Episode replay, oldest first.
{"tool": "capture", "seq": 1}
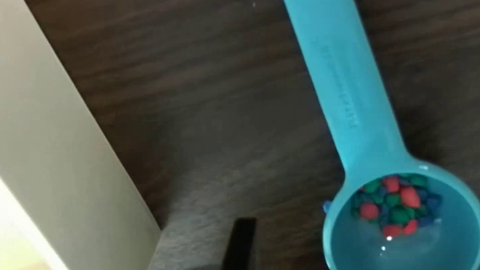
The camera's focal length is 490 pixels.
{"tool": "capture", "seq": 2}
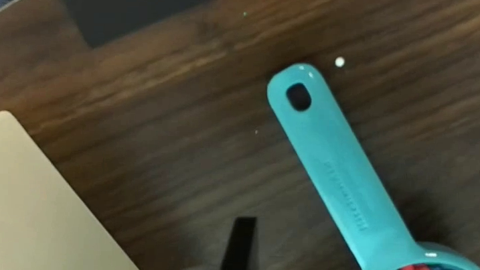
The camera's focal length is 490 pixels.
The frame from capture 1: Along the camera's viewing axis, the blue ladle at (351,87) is 17 cm out.
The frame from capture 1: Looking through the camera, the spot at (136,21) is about 19 cm away.
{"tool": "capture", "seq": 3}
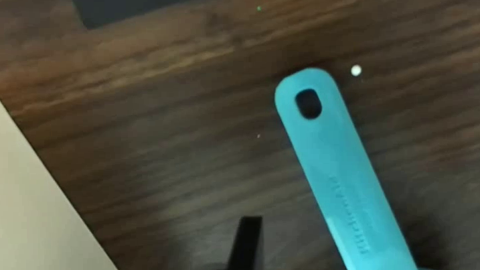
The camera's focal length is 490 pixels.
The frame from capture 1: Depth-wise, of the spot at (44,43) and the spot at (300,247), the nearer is the spot at (44,43).
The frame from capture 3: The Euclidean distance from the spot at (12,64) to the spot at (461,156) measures 16 cm.
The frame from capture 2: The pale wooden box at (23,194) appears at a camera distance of 18 cm.
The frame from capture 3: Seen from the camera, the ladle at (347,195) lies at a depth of 16 cm.
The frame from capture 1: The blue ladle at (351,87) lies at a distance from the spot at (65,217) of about 10 cm.
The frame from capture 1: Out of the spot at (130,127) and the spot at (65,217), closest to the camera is the spot at (65,217).
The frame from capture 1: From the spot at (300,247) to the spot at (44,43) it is 13 cm.
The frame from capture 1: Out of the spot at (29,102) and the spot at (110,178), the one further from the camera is the spot at (110,178).
